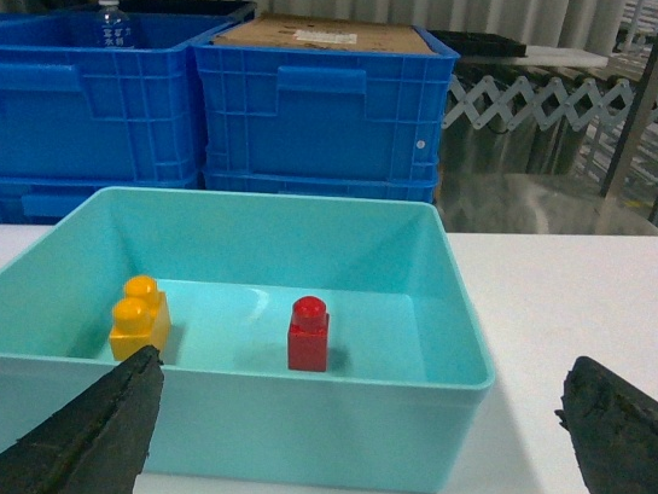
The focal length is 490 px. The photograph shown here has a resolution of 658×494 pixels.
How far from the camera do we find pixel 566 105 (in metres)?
1.107

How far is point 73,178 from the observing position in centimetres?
59.2

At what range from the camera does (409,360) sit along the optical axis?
15.63 inches

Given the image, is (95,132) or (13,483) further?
(95,132)

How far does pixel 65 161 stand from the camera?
22.90 inches

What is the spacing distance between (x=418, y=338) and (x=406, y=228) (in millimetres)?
101

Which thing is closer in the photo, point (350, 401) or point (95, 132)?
point (350, 401)

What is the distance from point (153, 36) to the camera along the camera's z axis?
0.870 m

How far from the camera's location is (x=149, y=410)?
9.2 centimetres

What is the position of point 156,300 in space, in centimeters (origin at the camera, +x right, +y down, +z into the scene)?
(-13.6, 4.2, 38.2)

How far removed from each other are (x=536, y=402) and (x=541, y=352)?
68 mm

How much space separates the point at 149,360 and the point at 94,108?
0.544 metres

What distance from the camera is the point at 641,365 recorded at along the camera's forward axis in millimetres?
413

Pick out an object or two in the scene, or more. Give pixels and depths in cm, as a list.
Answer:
- shelf (650, 89): 100.3 cm
- blue box (240, 419): 26.1 cm
- blue crates (318, 105): 58.9 cm
- yellow brick (139, 319): 35.1 cm
- red block (308, 336): 36.1 cm

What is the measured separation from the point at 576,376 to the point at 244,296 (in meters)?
0.393

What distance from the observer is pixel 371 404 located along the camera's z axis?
247 millimetres

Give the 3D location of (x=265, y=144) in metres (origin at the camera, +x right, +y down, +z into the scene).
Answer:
(-0.080, -0.129, 0.613)

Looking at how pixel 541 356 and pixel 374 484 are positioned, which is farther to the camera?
pixel 541 356
